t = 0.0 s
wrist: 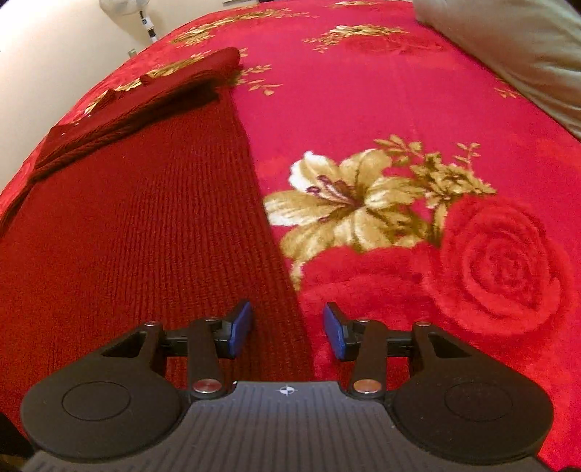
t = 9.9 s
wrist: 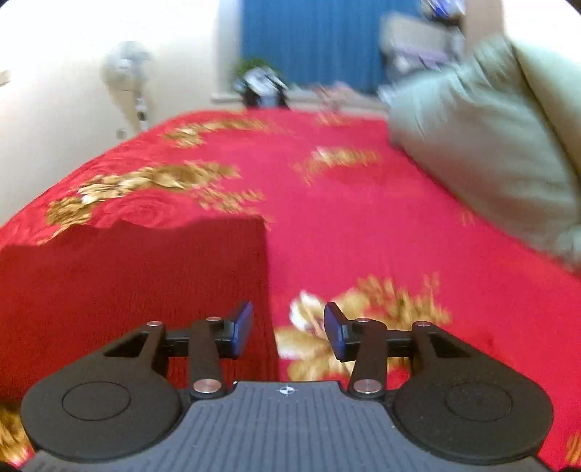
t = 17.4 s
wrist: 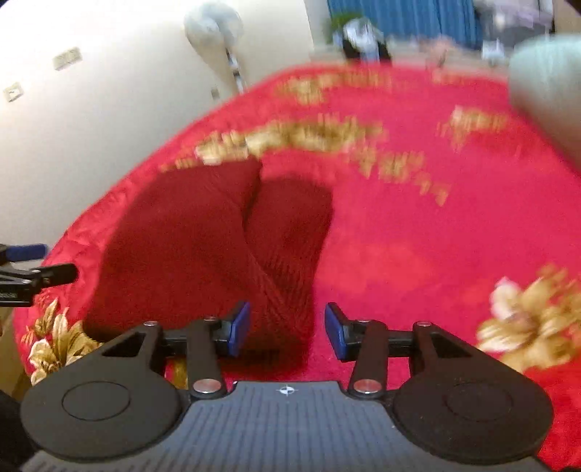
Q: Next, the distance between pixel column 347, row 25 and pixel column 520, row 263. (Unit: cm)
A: 214.9
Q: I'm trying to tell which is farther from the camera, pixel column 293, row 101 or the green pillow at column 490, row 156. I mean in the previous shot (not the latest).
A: pixel column 293, row 101
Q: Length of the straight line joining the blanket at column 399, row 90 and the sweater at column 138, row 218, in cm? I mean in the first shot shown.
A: 36.2
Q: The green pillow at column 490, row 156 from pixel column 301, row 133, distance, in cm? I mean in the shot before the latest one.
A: 69.7
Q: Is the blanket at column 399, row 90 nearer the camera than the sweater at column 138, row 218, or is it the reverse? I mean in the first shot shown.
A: sweater
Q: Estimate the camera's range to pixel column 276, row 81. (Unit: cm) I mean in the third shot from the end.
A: 36.1
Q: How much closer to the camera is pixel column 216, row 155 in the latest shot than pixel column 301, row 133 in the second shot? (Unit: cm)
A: 37.6
